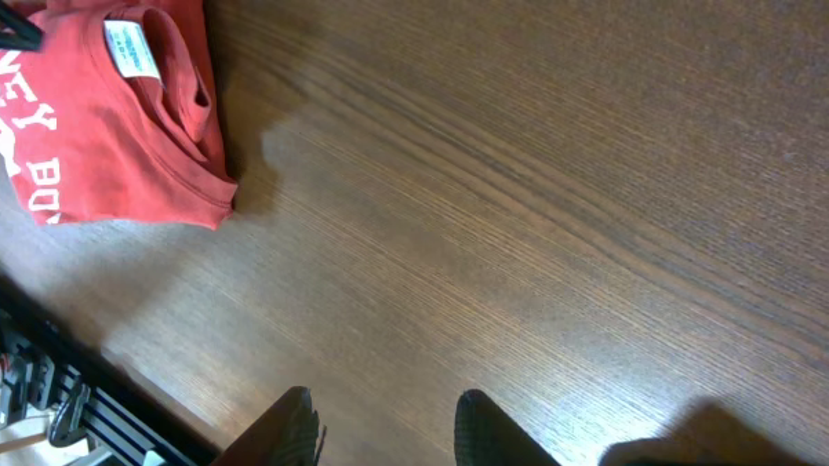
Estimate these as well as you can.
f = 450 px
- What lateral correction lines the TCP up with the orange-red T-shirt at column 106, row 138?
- 8.2 in left.
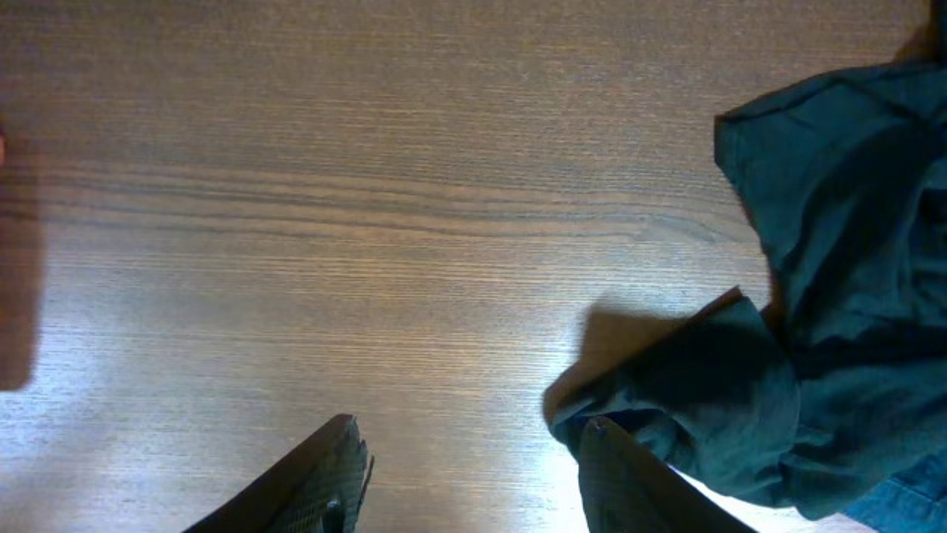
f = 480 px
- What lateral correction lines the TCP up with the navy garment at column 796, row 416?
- 7.2 in right.
